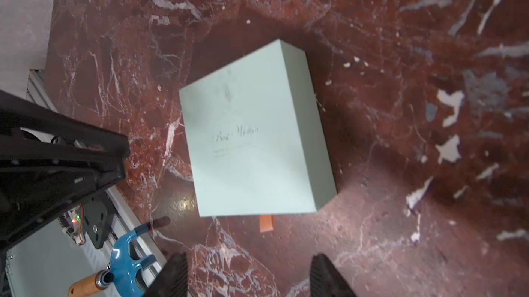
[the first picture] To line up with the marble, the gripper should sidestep right.
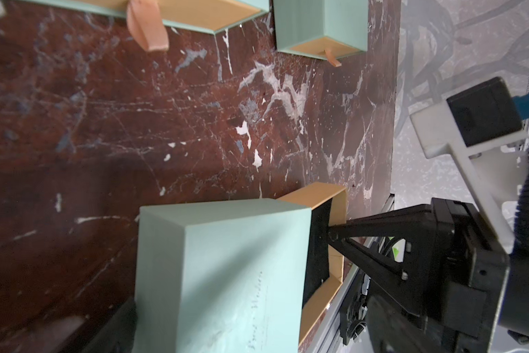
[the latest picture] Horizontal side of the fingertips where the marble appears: left
